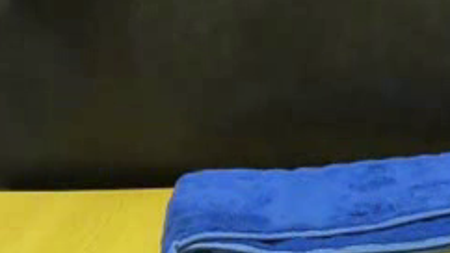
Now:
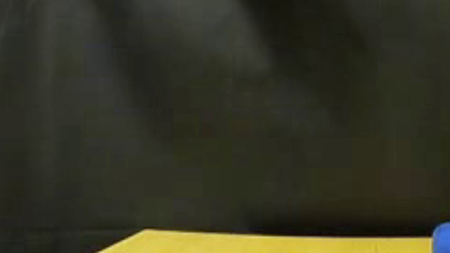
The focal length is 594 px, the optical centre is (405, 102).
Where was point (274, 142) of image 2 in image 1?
[10, 90]
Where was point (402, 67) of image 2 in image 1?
[137, 2]
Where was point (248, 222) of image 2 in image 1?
out of view
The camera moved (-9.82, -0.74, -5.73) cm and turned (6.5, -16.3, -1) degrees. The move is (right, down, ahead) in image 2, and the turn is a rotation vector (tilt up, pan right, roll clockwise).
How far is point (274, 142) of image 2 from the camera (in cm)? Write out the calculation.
Same point in image 1: (10, 90)
Lens distortion: too large to triangulate
Estimated depth ≈ 68.2 cm
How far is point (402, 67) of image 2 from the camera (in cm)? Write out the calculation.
Same point in image 1: (137, 2)
Lens distortion: too large to triangulate
Estimated depth ≈ 67.0 cm
